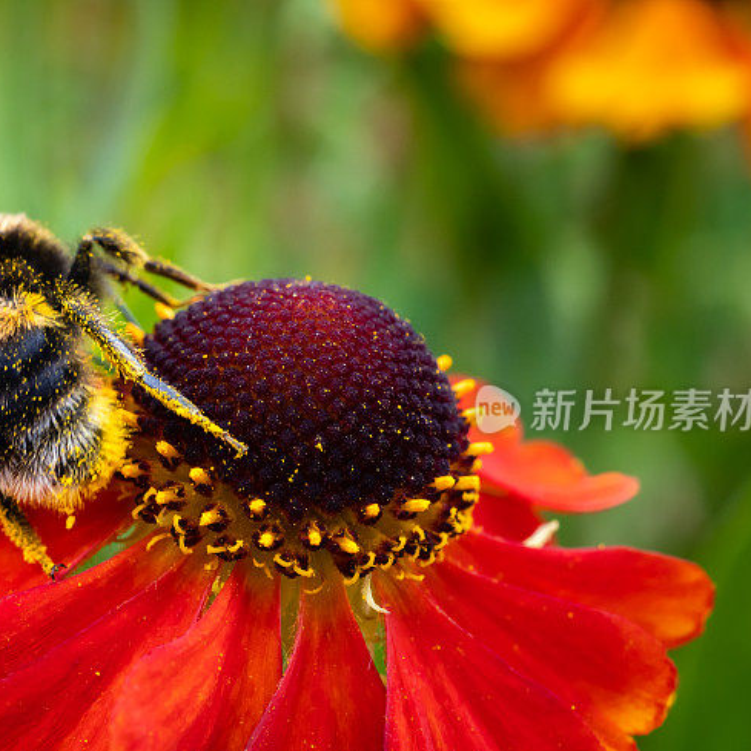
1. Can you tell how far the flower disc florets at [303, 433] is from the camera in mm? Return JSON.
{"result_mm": 92}
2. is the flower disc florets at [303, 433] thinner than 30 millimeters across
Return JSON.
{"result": true}
